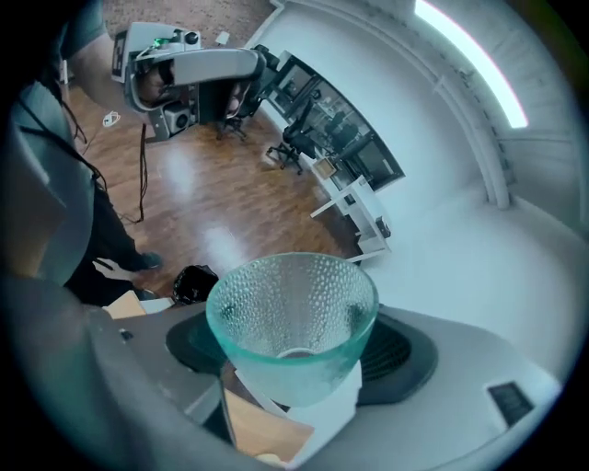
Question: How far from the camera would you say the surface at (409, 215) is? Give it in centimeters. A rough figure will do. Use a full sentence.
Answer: The estimated depth of the surface at (409, 215) from the camera is 209 cm.

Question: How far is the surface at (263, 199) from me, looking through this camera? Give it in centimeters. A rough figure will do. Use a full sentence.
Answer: Along the camera's viewing axis, the surface at (263, 199) is 178 cm out.

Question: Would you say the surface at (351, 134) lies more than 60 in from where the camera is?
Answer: Yes.

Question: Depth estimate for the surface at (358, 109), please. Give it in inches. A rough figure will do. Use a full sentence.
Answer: From where the picture was taken, the surface at (358, 109) is about 73 in away.

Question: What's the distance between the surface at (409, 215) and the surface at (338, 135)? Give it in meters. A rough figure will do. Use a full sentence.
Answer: As the crow flies, the surface at (409, 215) to the surface at (338, 135) is 2.08 m.

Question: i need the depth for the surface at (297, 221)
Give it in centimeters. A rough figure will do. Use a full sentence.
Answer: In camera coordinates, the surface at (297, 221) has a depth of 198 cm.

